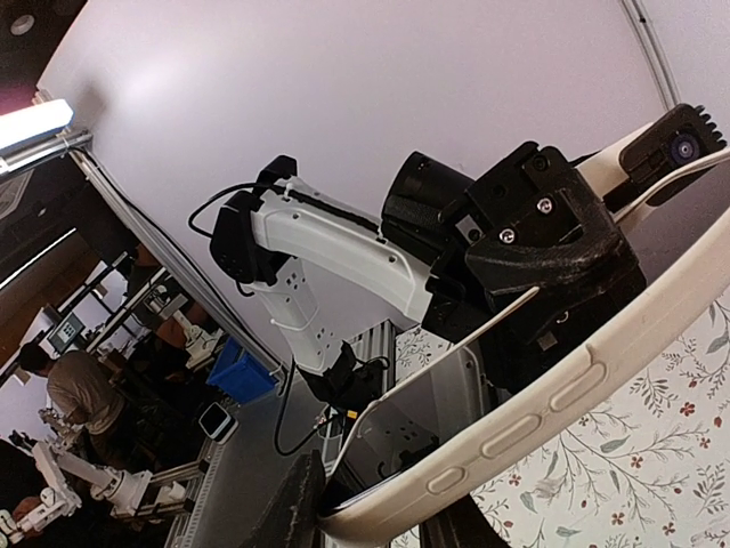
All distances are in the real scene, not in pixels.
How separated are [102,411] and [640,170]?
297.8 centimetres

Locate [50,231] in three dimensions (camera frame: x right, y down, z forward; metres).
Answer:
(-3.786, -0.489, 3.571)

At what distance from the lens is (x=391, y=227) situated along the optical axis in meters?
0.28

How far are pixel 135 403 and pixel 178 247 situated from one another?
312.7 centimetres

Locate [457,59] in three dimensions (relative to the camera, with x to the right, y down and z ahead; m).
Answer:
(0.149, -0.346, 0.559)

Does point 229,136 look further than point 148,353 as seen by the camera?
No

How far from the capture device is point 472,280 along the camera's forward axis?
0.28 meters

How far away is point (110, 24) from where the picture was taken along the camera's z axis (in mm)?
528

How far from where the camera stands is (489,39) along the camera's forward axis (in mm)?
536

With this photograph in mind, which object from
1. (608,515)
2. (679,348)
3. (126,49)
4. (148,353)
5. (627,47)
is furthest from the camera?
(148,353)

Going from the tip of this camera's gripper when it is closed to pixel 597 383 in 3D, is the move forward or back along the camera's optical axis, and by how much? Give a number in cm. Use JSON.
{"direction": "back", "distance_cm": 3.6}

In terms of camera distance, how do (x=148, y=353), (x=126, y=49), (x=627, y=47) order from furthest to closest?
(x=148, y=353), (x=126, y=49), (x=627, y=47)

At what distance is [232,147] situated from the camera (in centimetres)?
65.8

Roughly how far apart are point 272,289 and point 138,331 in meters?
3.78

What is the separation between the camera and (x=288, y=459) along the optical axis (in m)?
0.66

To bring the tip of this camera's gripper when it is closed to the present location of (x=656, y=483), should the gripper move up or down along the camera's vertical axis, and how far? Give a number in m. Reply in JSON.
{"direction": "down", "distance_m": 0.152}

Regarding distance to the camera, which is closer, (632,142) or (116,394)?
(632,142)

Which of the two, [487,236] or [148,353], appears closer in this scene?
[487,236]

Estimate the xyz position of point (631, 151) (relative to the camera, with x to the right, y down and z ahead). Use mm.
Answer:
(124, -57, 147)

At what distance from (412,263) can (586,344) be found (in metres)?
0.24

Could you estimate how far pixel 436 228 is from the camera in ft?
0.82

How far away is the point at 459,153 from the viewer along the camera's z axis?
642mm

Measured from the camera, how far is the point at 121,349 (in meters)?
3.28

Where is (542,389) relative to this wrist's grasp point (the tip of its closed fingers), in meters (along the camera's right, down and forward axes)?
(0.028, -0.033, -0.035)

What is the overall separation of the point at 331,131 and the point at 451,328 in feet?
1.50

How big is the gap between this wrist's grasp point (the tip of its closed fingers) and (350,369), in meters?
0.52

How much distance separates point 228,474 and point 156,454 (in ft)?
9.18
